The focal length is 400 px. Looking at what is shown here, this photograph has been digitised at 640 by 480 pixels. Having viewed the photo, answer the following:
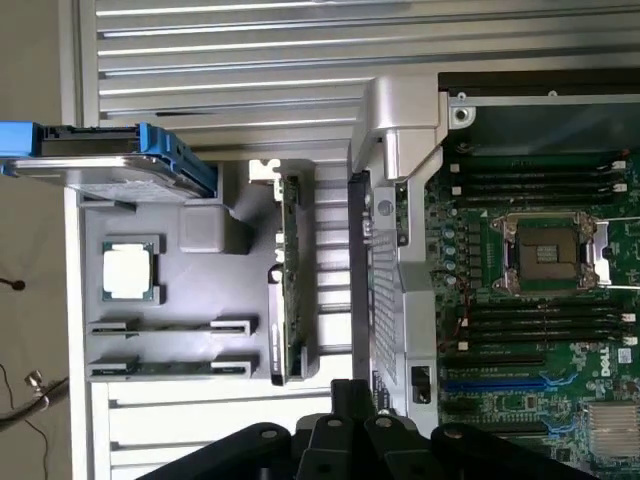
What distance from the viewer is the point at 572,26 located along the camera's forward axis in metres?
0.38

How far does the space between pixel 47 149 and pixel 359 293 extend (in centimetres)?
25.8

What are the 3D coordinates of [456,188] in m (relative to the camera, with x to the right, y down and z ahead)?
(0.120, -0.049, 0.345)

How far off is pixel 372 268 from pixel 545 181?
18.4 centimetres

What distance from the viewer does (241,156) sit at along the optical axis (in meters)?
0.38

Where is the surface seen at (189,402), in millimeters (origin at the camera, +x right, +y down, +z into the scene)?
(-124, 151, 375)

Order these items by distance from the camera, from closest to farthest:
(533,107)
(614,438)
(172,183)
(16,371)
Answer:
(533,107), (172,183), (614,438), (16,371)

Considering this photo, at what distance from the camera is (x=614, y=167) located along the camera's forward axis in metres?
0.35

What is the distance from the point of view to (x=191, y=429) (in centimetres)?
37.3

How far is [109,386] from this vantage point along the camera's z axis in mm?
375

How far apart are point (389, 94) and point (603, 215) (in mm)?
275

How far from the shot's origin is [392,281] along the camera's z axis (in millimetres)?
236

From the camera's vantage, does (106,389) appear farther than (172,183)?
Yes

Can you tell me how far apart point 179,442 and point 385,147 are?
13.16 inches

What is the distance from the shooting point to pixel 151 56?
389 millimetres

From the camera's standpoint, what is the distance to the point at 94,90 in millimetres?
386

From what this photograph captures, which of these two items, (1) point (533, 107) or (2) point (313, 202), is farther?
(2) point (313, 202)

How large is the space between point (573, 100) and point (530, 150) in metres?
0.14

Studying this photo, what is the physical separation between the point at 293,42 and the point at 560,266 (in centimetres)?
33.2

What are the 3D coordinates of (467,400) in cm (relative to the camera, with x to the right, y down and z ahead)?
(13.5, 14.2, 35.5)

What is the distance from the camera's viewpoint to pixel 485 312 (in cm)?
35.7

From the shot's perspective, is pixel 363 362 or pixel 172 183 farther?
pixel 363 362

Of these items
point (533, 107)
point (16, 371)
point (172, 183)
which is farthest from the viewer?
point (16, 371)
